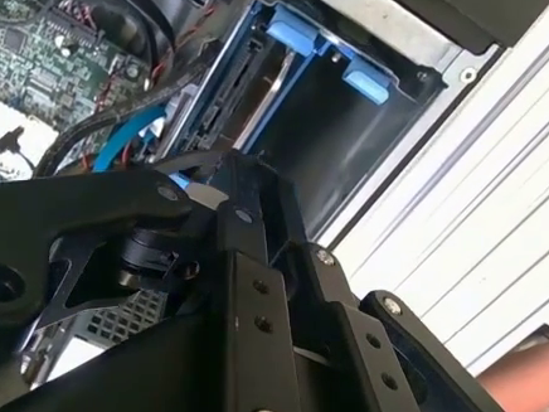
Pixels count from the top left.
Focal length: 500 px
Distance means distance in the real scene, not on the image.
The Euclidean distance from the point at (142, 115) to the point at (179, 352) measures 18.0 centimeters.
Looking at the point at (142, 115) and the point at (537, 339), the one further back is the point at (537, 339).
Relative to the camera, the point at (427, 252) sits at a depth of 40.4 centimeters.
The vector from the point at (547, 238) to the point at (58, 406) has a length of 41.1 centimeters.
